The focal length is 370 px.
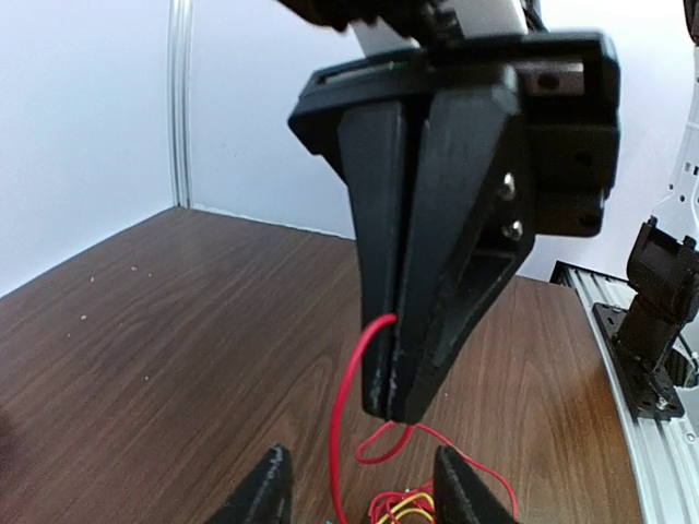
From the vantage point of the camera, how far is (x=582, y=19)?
36.1 centimetres

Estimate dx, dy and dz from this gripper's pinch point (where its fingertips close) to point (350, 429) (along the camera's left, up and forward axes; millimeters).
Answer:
(7, -60, 156)

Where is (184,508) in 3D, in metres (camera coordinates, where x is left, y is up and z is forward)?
(0.107, -0.144, 0.176)

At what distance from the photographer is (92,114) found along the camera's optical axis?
0.431m

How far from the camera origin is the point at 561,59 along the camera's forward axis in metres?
0.076

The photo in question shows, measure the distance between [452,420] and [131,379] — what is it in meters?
0.265

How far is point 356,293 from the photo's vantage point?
0.418 m

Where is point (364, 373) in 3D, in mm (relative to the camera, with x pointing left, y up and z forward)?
(-1, -25, 88)

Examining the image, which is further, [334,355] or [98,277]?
[98,277]

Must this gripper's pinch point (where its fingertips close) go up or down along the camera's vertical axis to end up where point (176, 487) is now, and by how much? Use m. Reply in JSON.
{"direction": "down", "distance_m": 0.083}

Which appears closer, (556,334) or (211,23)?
(556,334)

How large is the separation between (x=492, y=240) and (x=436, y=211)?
4.1 cm

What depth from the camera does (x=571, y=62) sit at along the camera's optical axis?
7.5cm

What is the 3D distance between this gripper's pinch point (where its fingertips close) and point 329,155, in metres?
0.098

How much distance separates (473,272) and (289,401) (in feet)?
0.672

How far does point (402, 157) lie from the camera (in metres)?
0.088

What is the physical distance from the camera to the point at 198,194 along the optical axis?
68.0cm

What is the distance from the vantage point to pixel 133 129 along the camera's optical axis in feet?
1.716

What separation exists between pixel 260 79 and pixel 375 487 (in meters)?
0.597

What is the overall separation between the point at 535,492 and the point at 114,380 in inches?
13.33

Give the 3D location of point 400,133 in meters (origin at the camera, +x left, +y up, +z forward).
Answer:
(-0.011, 0.036, 0.089)

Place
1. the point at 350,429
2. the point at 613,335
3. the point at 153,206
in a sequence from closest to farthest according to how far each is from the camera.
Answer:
the point at 350,429 → the point at 613,335 → the point at 153,206

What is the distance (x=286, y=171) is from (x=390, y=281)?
0.559 meters

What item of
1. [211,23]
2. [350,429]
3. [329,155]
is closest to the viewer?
[329,155]

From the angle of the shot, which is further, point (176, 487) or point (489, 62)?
point (176, 487)

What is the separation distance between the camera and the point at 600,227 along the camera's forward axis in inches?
4.13

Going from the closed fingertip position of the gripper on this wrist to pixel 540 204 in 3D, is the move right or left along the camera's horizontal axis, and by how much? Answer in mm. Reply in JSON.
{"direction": "right", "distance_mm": 59}
